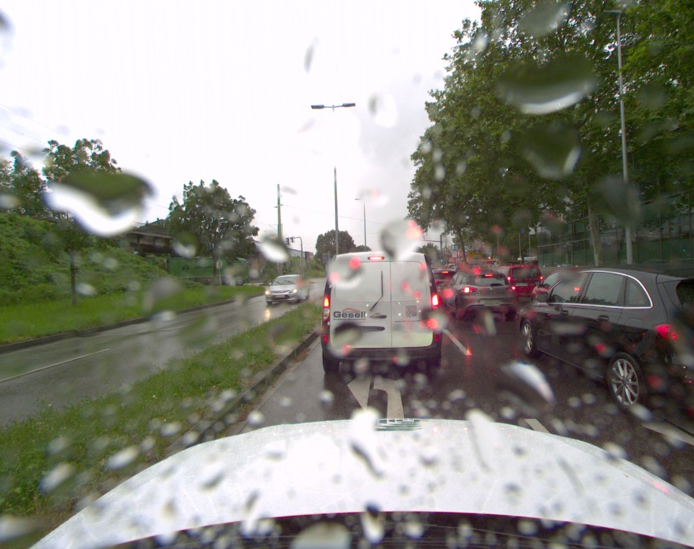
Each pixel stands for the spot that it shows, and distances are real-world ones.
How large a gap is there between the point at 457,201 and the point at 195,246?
21477 mm

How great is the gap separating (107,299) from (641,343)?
24.7 metres

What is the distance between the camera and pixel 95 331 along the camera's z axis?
1412 cm

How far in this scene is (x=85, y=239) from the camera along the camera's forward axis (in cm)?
1946

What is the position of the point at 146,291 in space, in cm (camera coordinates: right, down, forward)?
(-1325, 106, 2849)

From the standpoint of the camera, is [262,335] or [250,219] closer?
[262,335]

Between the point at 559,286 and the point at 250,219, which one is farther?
the point at 250,219

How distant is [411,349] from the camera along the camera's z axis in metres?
5.46

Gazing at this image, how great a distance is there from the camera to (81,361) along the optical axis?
28.8 ft

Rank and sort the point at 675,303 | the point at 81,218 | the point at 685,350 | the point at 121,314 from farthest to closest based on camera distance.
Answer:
the point at 81,218
the point at 121,314
the point at 675,303
the point at 685,350

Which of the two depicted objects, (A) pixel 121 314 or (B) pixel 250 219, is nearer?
(A) pixel 121 314

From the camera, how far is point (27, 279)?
22.6m

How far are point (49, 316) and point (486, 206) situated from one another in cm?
2888

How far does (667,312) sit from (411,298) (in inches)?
115

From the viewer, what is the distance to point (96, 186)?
1859 centimetres

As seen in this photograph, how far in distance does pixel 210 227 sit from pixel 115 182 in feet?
47.6

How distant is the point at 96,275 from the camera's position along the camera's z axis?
27005 mm

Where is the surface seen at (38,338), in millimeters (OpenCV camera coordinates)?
(-8528, 1751, 12223)

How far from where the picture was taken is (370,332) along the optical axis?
557 centimetres

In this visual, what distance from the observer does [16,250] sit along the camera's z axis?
24517 mm

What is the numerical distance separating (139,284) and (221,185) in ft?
30.7

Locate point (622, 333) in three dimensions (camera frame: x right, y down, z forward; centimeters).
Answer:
(287, 60, 396)

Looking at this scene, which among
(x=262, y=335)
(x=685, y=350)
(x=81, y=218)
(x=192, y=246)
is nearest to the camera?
(x=685, y=350)
